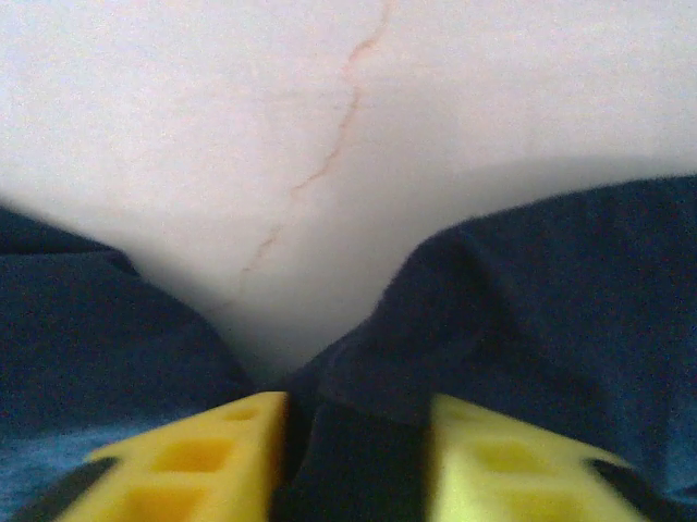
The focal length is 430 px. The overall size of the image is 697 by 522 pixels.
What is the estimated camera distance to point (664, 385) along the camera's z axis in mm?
115

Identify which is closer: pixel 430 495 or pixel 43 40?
pixel 430 495

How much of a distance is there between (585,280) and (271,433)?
0.09 m

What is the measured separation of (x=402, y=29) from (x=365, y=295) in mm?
71

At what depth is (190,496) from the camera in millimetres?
57

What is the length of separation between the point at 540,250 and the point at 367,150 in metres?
0.05

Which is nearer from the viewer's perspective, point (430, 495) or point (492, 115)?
point (430, 495)

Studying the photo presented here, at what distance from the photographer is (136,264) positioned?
0.13 meters

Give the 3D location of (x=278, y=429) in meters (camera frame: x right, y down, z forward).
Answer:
(-0.014, 0.034, 0.086)

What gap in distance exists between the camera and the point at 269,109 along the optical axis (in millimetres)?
114

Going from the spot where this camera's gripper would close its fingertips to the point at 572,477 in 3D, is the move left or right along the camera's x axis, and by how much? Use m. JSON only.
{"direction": "right", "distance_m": 0.031}

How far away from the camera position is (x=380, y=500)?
0.08 m

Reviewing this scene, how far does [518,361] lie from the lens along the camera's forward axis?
110 millimetres

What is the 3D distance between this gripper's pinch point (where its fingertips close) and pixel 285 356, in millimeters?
45

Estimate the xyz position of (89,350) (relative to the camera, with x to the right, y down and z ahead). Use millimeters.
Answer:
(-70, 25, 116)

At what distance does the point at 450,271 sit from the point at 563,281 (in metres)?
0.03

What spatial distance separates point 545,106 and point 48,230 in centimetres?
14.6

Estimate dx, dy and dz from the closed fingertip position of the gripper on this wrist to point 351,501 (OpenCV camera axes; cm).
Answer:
(0.0, 0.9, -1.8)

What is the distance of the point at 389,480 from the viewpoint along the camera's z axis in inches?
3.06

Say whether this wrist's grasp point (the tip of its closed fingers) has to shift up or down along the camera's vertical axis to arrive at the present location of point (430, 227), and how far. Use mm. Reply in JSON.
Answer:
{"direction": "up", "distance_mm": 43}

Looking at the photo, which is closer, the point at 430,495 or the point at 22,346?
the point at 430,495

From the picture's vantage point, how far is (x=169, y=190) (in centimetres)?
12.4

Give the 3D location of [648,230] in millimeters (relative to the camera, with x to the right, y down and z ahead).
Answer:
(77, -8, 109)

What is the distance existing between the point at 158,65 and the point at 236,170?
34mm

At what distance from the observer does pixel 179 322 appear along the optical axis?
0.13m
